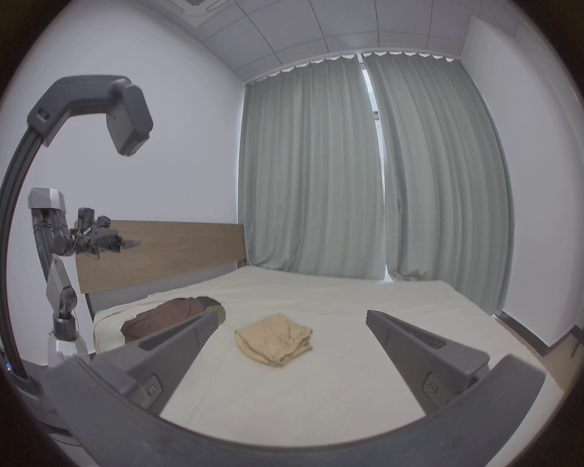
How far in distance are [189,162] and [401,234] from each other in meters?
1.92

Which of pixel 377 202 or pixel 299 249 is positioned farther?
pixel 299 249

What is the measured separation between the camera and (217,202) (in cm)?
148.6

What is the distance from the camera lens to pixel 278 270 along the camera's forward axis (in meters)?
1.60

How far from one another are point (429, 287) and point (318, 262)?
99.2cm

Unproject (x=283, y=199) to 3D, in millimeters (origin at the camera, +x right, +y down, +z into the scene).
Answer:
(-77, -350, 1579)

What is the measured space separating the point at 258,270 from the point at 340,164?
1300mm

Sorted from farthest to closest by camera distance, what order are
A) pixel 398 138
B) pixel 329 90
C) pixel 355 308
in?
pixel 329 90, pixel 398 138, pixel 355 308

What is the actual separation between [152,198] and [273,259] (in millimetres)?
1219

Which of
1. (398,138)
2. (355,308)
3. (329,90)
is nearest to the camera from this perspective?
(355,308)

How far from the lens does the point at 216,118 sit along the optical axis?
4.445 feet

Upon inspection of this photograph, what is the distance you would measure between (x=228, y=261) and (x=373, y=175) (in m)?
1.58

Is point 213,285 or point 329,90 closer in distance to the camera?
point 213,285

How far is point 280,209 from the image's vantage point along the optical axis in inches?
62.57

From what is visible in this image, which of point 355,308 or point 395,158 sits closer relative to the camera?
point 355,308

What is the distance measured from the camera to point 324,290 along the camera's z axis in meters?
1.08

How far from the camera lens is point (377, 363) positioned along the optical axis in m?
0.38

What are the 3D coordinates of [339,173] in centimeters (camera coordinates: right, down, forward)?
(43.1, -54.7, 133.9)

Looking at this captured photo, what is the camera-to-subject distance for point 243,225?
67.82 inches

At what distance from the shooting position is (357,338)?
0.53 meters

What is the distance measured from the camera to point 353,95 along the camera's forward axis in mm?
1216

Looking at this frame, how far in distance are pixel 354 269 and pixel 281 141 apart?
148.6 centimetres

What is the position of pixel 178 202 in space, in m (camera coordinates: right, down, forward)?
(-0.904, -0.257, 1.086)
